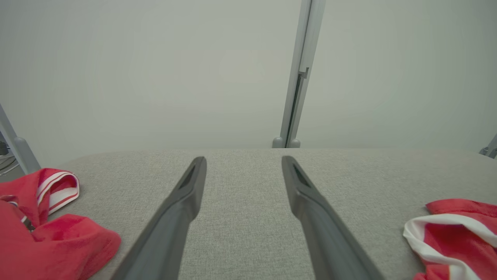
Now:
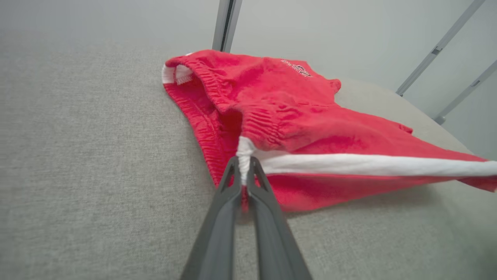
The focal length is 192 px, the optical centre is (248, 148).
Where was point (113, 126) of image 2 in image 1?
[246, 249]
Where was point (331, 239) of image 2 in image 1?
out of view
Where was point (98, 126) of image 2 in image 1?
[237, 251]
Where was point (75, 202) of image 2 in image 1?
out of view
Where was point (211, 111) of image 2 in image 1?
hidden
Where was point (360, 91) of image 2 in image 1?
[450, 170]
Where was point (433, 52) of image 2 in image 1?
out of view
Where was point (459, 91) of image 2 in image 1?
out of view
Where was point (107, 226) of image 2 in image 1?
out of view
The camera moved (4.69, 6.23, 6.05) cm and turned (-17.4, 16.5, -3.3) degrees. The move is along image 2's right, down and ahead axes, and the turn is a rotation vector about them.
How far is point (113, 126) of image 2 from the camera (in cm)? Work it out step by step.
Match in image 1: (246, 249)
Lens distortion: small
Without the rotation = (246, 249) rotated by (17.4, -16.5, 3.3) degrees = (188, 184)
Parallax in x = 188 - 113 = 75 px
Pixels from centre = 188 - 248 = -60 px
Depth = (focal length × move right - pixels from centre × move ahead) / parallax = (192 × 4.69 - (-60) × 6.05) / 75 = (900.48 - (-363)) / 75 = 1263.48 / 75 = 16.8 cm
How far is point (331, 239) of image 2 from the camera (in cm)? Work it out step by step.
Match in image 1: out of view, so can't triangulate
Depth by eye ≈ 15.4 cm
